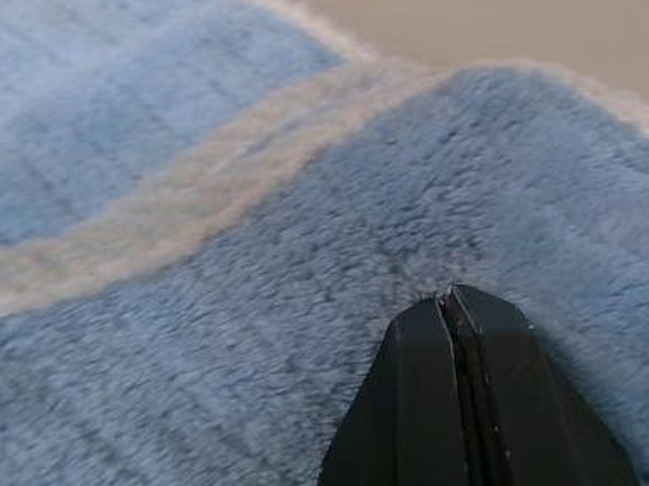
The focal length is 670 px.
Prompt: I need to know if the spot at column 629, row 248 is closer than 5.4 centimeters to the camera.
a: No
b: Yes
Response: a

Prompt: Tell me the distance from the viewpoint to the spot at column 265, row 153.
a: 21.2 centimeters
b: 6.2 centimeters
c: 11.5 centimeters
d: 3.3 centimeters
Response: c

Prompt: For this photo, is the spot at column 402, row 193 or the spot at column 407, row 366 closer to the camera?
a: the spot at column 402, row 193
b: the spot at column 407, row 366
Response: b

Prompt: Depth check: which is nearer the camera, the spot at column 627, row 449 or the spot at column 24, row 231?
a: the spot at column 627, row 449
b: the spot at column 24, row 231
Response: a

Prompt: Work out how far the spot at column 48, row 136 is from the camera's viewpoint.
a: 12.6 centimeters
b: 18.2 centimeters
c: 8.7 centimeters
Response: a

